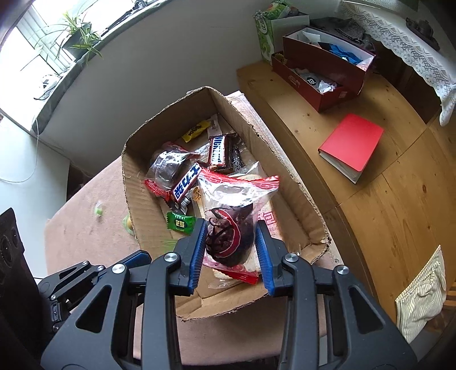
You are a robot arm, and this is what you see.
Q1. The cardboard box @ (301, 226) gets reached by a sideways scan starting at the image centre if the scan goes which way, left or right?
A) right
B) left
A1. A) right

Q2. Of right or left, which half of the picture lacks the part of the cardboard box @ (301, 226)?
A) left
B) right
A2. A) left

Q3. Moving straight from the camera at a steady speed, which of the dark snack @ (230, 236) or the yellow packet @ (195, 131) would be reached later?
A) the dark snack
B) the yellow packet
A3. B) the yellow packet

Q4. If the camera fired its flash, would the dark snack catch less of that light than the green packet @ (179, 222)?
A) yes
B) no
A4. B) no

